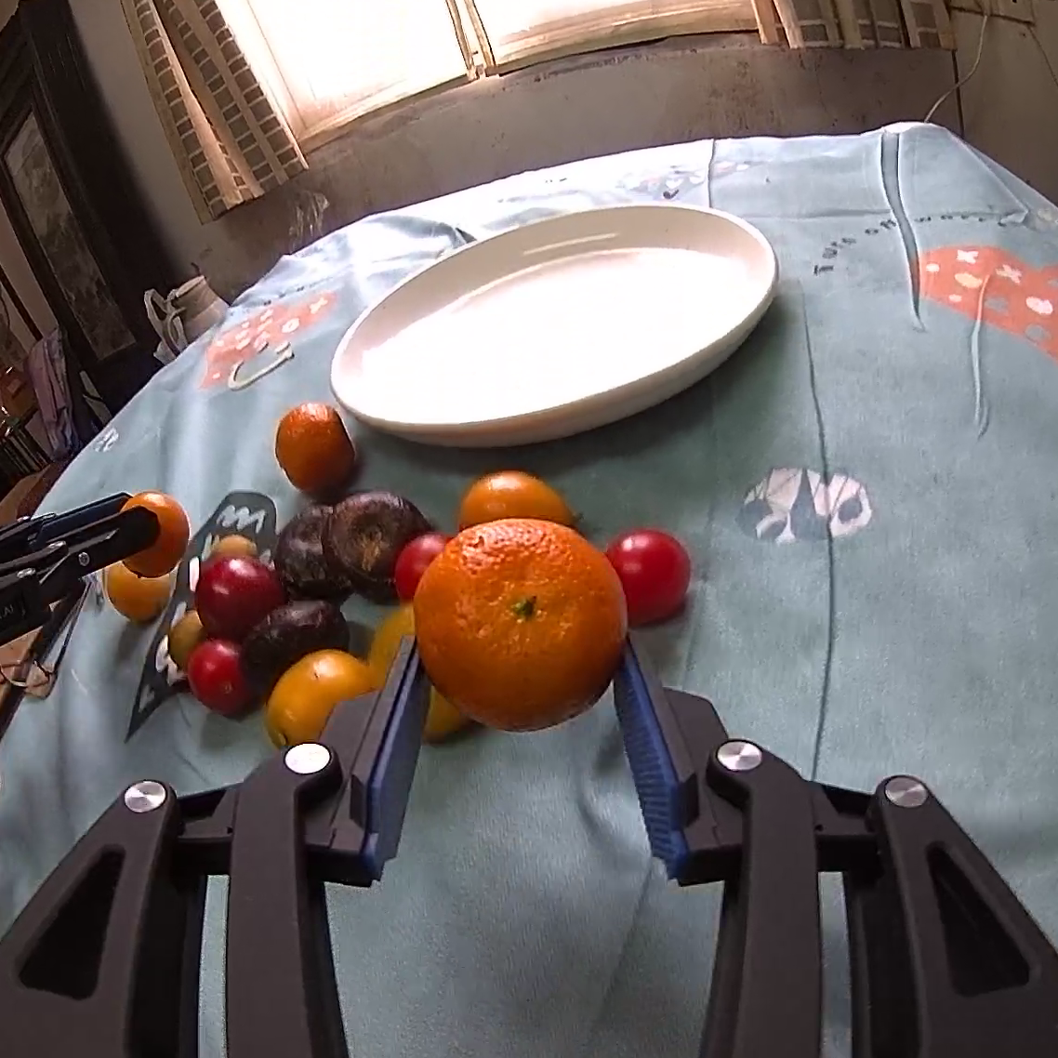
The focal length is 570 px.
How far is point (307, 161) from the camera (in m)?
1.108
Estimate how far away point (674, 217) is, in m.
0.339
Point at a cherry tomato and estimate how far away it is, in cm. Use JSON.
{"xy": [650, 562], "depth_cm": 16.6}
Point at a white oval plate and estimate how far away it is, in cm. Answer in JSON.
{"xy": [567, 324], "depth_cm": 32.0}
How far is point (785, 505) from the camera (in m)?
0.185
